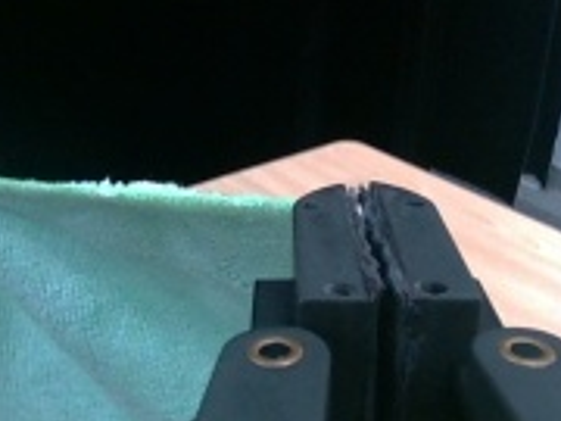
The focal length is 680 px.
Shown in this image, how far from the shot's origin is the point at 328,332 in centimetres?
7.7

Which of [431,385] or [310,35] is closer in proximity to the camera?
[431,385]

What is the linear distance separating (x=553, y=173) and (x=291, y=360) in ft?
6.748

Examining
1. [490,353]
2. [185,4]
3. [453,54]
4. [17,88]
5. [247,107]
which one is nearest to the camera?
[490,353]

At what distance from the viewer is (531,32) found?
1532mm

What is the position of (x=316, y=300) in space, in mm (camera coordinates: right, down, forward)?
(4, 10, 77)

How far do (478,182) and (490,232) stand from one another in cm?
119.9

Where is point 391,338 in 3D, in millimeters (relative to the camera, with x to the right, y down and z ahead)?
(13, 15, 81)

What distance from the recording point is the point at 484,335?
2.86 inches

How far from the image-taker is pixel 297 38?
147.3 centimetres

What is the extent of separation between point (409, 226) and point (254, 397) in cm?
3.9

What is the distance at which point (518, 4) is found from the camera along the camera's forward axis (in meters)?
1.527

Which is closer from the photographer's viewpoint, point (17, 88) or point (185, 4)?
point (17, 88)

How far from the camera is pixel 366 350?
0.078m

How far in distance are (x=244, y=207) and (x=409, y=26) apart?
1.593 m

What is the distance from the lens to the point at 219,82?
1402 mm

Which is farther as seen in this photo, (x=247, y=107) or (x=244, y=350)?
(x=247, y=107)

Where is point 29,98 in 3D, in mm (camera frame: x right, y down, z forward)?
(-442, -199, 1209)

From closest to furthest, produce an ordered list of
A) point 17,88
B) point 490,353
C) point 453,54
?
point 490,353 < point 17,88 < point 453,54

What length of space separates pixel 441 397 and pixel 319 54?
4.893 ft

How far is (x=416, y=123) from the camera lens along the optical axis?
1736 millimetres

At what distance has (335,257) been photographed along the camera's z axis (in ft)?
0.282

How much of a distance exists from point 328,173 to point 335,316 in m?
0.662
